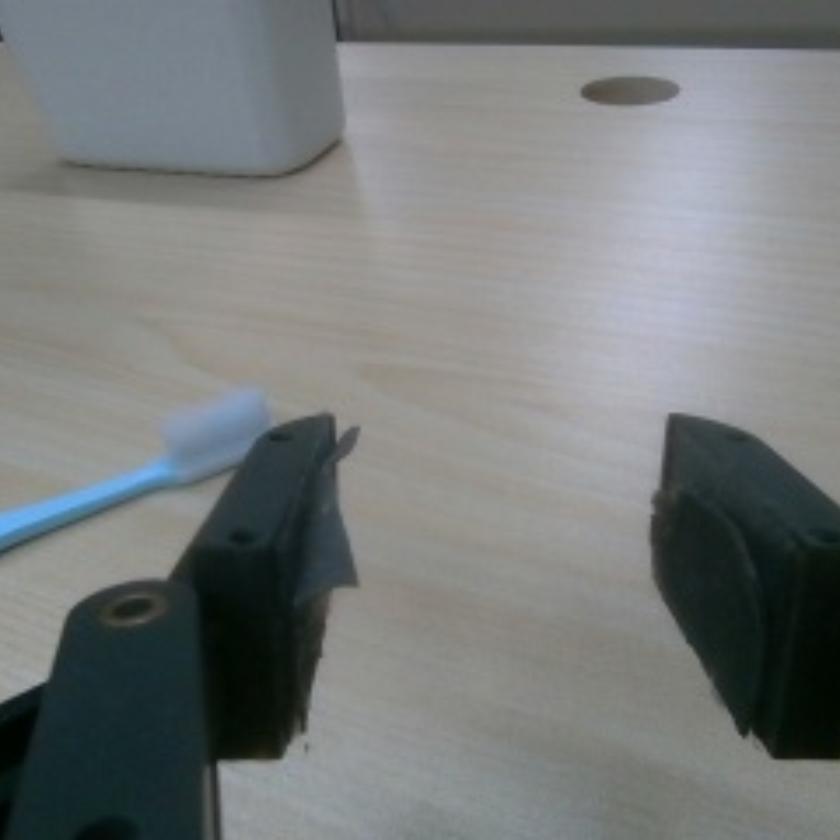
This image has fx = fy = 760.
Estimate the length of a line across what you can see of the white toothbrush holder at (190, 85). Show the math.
Physical size ≈ 14.1 cm
Edges: (29, 87), (337, 87)
Size in pixels = 337 − 29 = 308 px
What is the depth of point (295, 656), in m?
0.07
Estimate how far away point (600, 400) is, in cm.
19.7
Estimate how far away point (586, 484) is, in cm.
17.5
